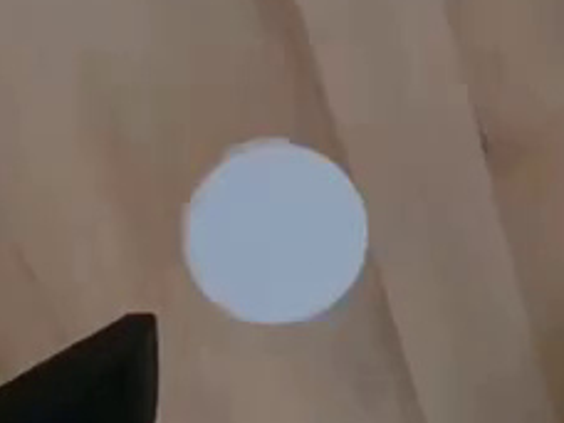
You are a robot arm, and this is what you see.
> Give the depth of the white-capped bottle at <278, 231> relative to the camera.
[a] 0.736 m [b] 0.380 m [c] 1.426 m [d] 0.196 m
d
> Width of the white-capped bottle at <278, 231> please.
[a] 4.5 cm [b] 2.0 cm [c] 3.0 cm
a
